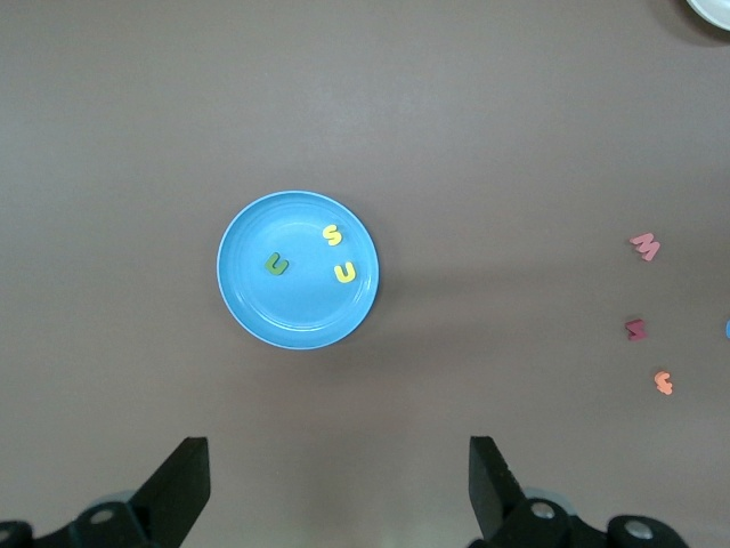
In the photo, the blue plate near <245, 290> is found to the left of the gripper.
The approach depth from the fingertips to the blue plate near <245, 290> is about 39.5 cm.
